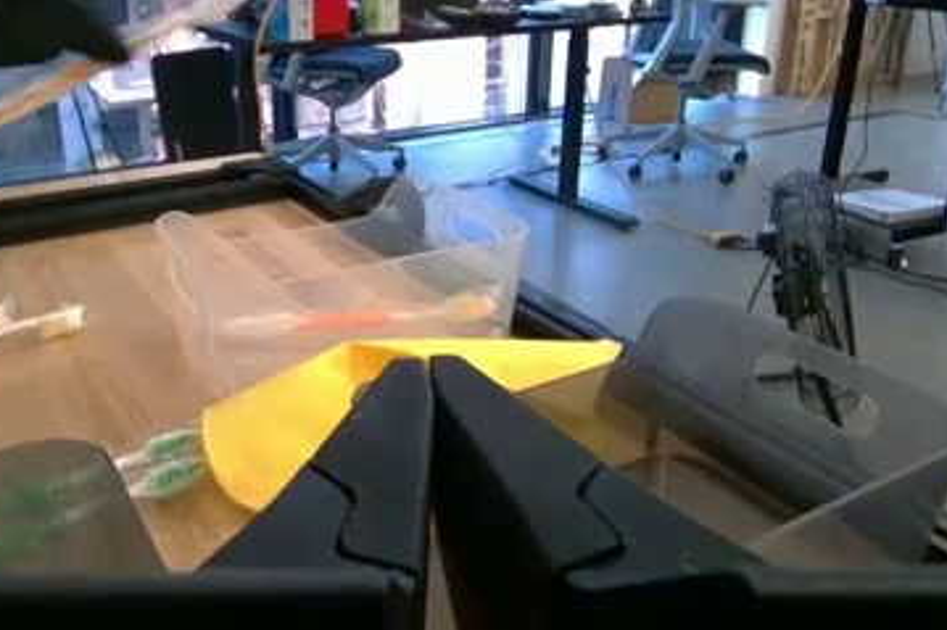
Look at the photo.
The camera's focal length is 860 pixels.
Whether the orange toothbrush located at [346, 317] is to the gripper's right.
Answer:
nope
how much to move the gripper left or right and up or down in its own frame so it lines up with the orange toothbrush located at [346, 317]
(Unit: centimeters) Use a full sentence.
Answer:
The in-plane displacement from the gripper axis to the orange toothbrush located at [346, 317] amounts to 1.7 cm to the left and 17.3 cm down.
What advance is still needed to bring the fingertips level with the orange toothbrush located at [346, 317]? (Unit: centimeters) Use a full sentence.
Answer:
The axial distance from the jaws to the orange toothbrush located at [346, 317] is 38.1 cm.
